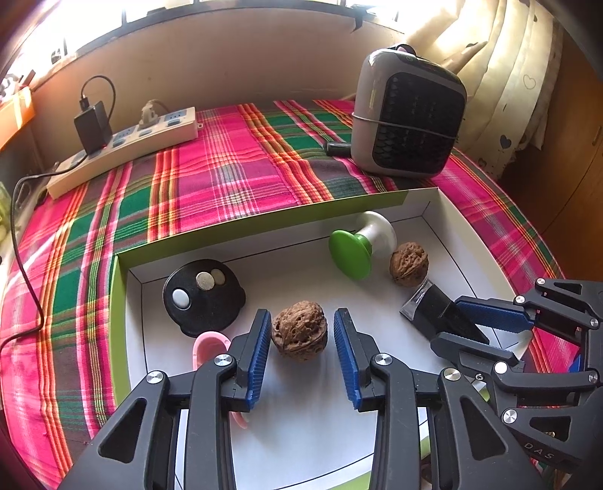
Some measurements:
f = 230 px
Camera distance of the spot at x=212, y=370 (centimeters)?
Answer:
7.0cm.
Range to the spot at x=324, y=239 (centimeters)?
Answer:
16.3cm.
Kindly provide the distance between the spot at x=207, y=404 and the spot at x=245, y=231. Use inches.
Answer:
3.8in.
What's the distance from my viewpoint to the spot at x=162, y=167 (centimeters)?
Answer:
21.1cm.
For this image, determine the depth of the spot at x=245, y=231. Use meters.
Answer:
0.132m.
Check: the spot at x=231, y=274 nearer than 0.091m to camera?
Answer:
Nope.
